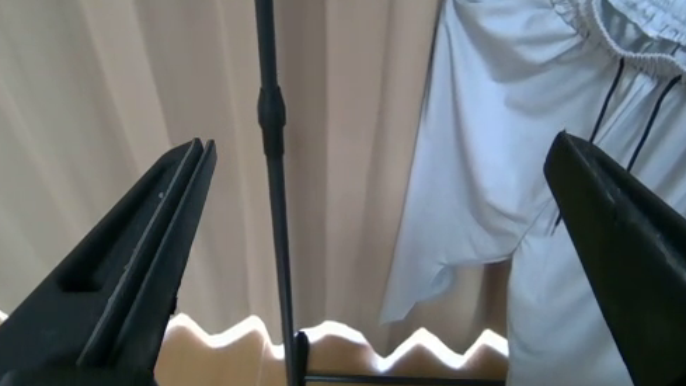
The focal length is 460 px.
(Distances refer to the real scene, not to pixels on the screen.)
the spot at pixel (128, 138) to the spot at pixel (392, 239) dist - 52.7cm
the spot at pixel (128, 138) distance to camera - 83.7cm
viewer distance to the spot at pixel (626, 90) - 47.2cm
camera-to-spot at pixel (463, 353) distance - 118.7cm
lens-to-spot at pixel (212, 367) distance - 118.8cm
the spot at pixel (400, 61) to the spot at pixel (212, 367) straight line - 92.8cm
